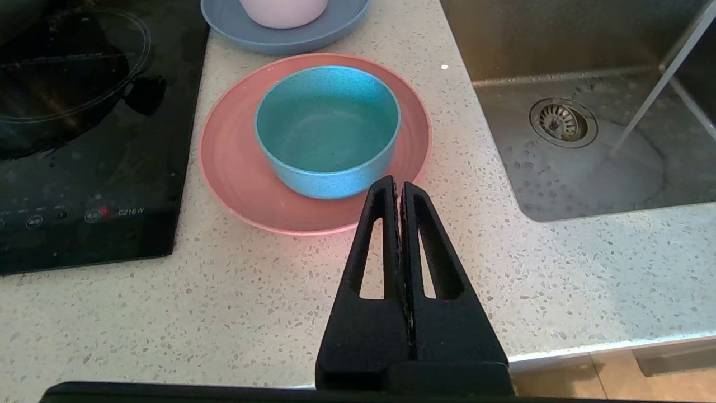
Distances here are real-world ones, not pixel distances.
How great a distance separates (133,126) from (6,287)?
172mm

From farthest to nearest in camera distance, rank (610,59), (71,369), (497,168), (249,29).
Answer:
(610,59), (249,29), (497,168), (71,369)

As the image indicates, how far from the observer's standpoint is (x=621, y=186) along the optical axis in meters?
0.580

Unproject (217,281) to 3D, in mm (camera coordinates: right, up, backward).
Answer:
(-113, -60, -286)

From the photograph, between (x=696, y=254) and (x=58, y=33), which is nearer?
(x=696, y=254)

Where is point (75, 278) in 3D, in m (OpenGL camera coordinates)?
(-0.230, -0.058, -0.289)

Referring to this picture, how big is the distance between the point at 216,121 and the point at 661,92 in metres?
0.800

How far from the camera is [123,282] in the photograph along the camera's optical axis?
287mm

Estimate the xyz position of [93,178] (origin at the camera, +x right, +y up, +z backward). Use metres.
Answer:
(-0.247, 0.026, -0.332)

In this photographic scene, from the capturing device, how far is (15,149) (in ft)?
1.144

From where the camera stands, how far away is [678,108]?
2.163ft

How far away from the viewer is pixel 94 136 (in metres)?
0.356

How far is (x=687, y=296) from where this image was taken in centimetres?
26.8

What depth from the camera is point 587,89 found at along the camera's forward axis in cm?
68.8

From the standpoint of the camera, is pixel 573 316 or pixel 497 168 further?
pixel 497 168

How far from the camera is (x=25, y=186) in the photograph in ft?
1.076

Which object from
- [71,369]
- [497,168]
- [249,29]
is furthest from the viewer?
[249,29]

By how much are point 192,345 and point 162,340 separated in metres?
0.023

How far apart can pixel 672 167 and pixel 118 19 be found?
84.9 centimetres

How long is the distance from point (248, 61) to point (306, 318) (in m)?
0.294

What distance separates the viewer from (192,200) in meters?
0.324

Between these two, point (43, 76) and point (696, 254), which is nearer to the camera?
point (696, 254)

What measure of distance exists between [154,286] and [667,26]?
2.915 feet
